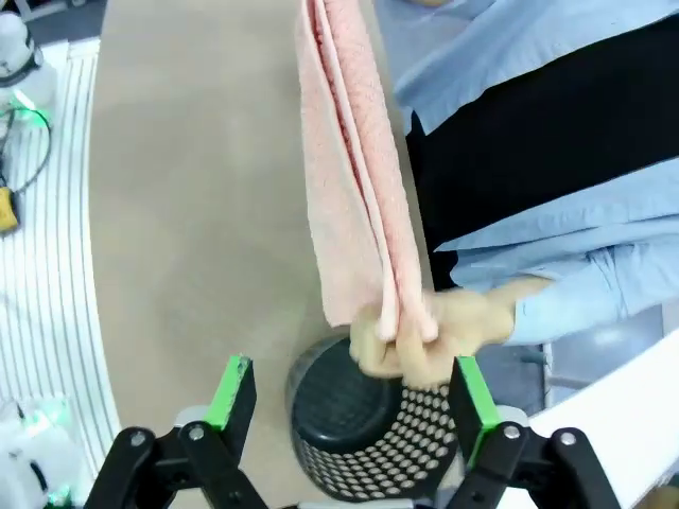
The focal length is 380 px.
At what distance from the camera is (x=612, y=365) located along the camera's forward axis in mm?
1990

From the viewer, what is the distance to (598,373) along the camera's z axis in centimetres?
193.8

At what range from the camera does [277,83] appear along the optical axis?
66.1 cm

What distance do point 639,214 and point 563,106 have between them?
0.570 ft

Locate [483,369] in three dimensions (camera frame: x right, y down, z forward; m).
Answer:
(0.689, 0.527, 1.736)

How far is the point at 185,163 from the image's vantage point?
1.961 ft

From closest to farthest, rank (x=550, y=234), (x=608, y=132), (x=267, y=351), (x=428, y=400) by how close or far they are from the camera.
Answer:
1. (x=608, y=132)
2. (x=550, y=234)
3. (x=428, y=400)
4. (x=267, y=351)

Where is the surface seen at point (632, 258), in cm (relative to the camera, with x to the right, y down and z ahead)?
(39.1, -0.4, 41.1)

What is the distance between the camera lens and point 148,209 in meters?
0.573

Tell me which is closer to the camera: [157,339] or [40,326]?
[157,339]

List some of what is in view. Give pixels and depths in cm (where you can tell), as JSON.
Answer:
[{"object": "towel", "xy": [350, 191]}, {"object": "basket", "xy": [361, 446], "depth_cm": 59.1}]

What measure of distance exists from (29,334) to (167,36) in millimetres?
666

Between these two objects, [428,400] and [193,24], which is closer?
[428,400]

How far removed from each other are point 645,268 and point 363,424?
0.513 meters

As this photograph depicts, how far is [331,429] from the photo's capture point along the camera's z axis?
24.04 inches

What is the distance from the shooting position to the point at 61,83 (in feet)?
2.172

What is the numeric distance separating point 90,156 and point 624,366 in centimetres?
138.6

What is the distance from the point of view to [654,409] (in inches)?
35.50
